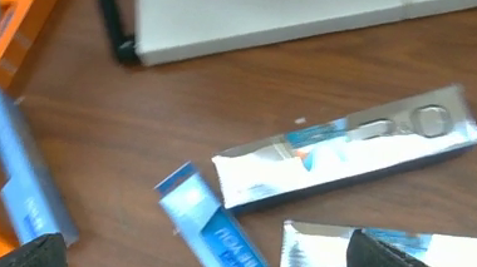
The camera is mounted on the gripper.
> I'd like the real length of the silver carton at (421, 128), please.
18.6 centimetres
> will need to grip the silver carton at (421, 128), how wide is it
4.7 centimetres
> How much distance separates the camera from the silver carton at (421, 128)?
35.5 centimetres
